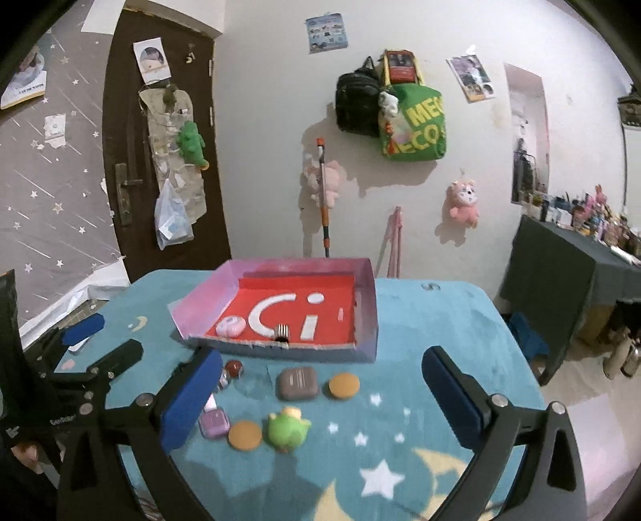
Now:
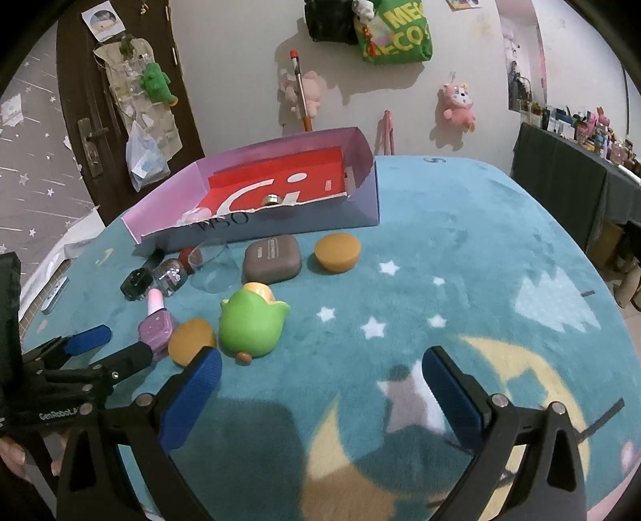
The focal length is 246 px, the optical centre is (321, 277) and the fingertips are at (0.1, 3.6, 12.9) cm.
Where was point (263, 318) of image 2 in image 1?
[297, 431]
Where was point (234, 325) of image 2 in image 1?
[279, 433]
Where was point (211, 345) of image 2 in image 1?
[260, 440]
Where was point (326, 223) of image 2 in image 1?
[338, 359]
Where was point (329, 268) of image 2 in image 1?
[337, 397]
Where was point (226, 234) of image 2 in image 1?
[262, 352]
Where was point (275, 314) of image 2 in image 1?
[303, 429]
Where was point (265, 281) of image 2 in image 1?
[294, 401]
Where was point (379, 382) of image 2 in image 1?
[360, 470]
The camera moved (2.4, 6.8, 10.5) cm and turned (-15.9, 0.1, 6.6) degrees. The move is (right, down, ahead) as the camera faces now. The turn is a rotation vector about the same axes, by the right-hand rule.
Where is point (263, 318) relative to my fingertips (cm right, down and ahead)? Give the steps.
In image 1: (297, 431)
Lens distortion: significant, but it mostly cancels in the depth
With the camera's turn undone = (297, 431) rotated by (15.9, -0.1, -6.6) degrees = (312, 350)
Shift in x = 312 − 263 = 49 px
Pixels from centre = 312 − 321 = -9 px
Depth = (focal length × move right − pixels from centre × move ahead) ÷ shift = (246 × 2.4 − (-9) × 10.5) ÷ 49 = (590.4 − (-94.5)) ÷ 49 = 684.9 ÷ 49 = 14.0 cm
Right of the camera = (x − centre x) × depth ÷ focal length = (263 − 321) × 14.0 ÷ 246 = -3.3 cm
Down from the camera = (y − centre y) × depth ÷ focal length = (318 − 277) × 14.0 ÷ 246 = 2.3 cm
From the fingertips = (right, down, depth) − fingertips = (-3.3, 2.3, 14.0) − (0.1, 3.6, 12.9) = (-3.4, -1.3, 1.1) cm
Would closing now pinch that exact spot? maybe
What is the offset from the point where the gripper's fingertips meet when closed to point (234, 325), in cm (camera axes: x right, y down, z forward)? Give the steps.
In image 1: (279, 433)
Lens distortion: significant, but it mostly cancels in the depth
With the camera's turn undone = (279, 433) rotated by (15.9, -0.1, -6.6) degrees = (296, 353)
Shift in x = 296 − 234 = 62 px
Pixels from centre = 296 − 321 = -25 px
Depth = (focal length × move right − pixels from centre × move ahead) ÷ shift = (246 × 2.4 − (-25) × 10.5) ÷ 62 = (590.4 − (-262.5)) ÷ 62 = 852.9 ÷ 62 = 13.8 cm
Right of the camera ≈ -5.1 cm
Down from the camera ≈ 2.8 cm
From the fingertips = (right, down, depth) − fingertips = (-5.1, 2.8, 13.8) − (0.1, 3.6, 12.9) = (-5.2, -0.8, 0.9) cm
Would closing now pinch that exact spot? no
